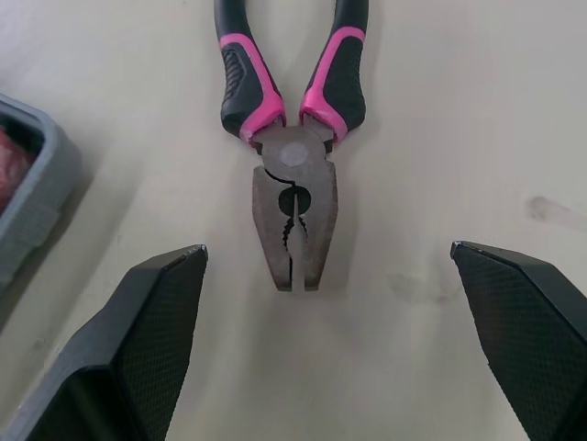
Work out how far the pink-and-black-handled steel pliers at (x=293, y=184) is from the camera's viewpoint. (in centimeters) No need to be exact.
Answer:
12 centimeters
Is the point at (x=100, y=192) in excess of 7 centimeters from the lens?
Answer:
Yes
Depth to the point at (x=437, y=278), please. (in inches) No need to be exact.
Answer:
5 inches
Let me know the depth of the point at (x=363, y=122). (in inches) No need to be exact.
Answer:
6 inches
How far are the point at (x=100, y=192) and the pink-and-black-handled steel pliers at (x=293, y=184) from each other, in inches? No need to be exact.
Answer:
3 inches
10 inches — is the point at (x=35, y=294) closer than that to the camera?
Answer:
Yes
